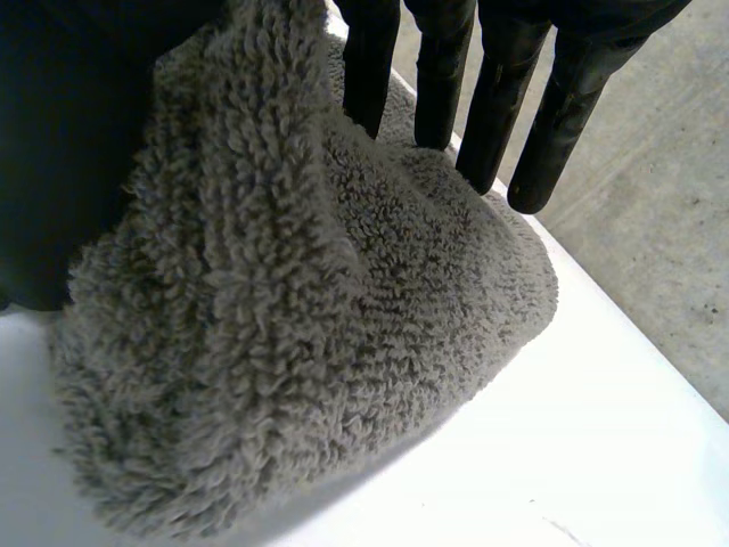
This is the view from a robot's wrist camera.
greater camera distance (the spot at pixel (670,374), the spot at pixel (635,317)) = spot at pixel (635,317)
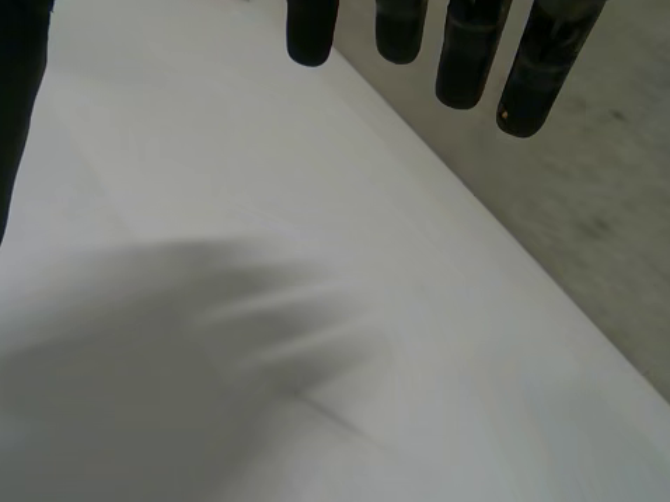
greater camera distance (the spot at pixel (568,145), the spot at pixel (494,448)) = spot at pixel (568,145)
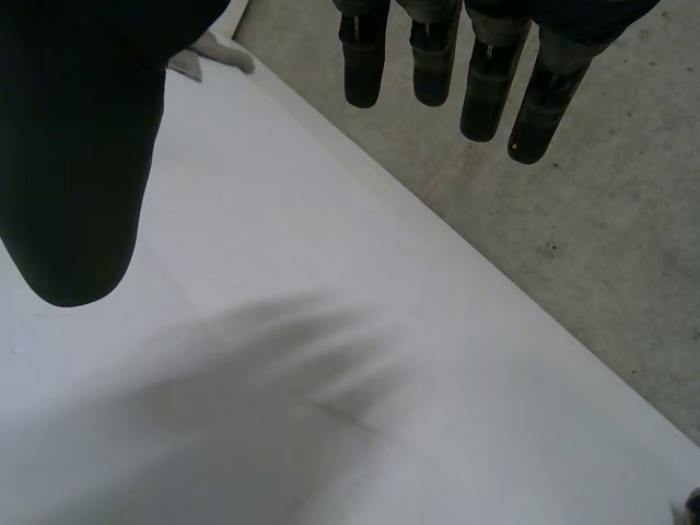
greater camera distance (the spot at pixel (164,426), the spot at pixel (534,170)) = spot at pixel (534,170)
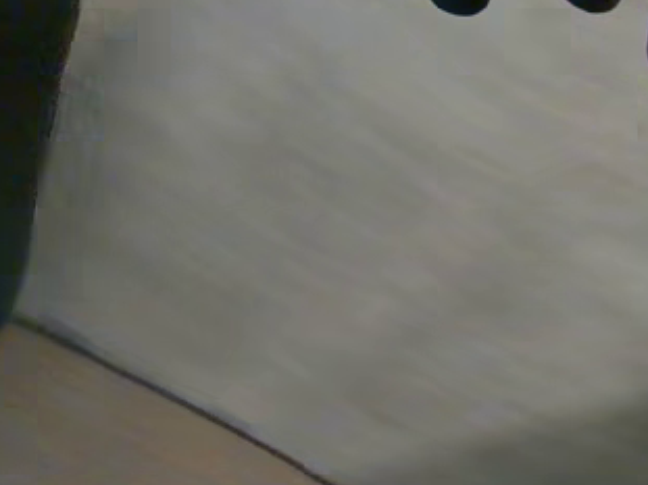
greater camera distance (the spot at pixel (109,286), the spot at pixel (253,128)) = spot at pixel (109,286)
